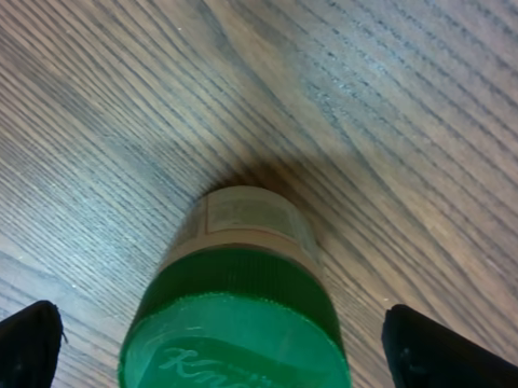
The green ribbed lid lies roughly 0.5 inches from the fingertips.
